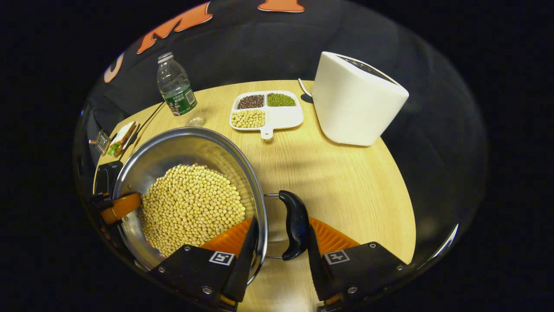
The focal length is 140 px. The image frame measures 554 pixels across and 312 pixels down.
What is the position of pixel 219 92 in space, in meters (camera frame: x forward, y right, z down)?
(0.347, -0.176, -0.225)

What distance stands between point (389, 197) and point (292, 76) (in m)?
0.523

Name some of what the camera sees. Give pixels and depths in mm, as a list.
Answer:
- divided tray [266, 113]: 258 mm

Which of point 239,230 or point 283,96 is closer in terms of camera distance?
point 239,230

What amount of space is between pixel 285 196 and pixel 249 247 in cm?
6.6

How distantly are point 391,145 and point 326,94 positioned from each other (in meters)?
0.477

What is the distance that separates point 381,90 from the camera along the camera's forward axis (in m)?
0.121

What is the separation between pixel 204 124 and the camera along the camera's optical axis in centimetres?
26.7

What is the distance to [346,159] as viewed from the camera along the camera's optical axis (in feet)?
0.722

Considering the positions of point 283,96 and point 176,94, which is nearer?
point 176,94

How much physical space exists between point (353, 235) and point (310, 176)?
12.3 centimetres

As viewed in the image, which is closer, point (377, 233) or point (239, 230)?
point (239, 230)

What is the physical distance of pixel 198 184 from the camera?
0.589ft

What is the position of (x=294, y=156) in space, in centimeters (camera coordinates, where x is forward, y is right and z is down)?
(22.2, 2.6, -0.5)

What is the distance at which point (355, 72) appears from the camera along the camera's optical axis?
121 mm

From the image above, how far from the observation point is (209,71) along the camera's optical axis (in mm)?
363

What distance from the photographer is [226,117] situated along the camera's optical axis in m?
0.278

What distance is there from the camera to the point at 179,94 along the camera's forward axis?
170 millimetres
